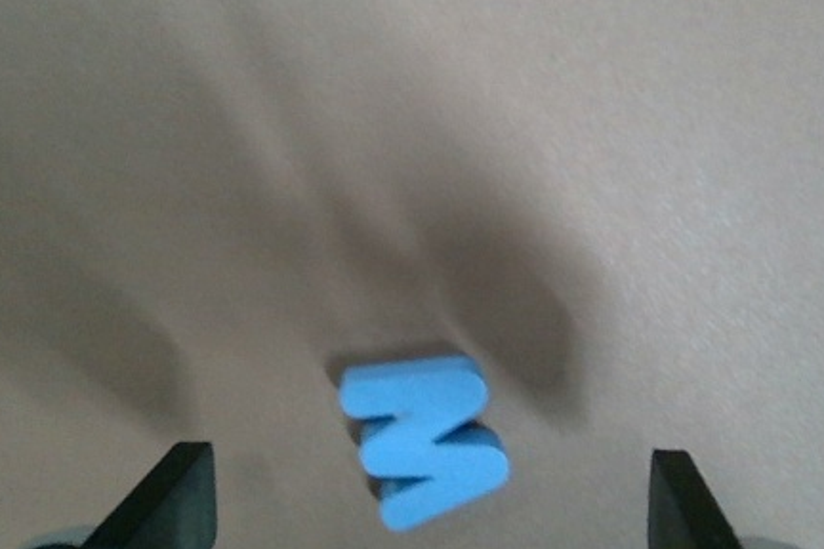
* **the blue letter depth from viewpoint:** 16 cm
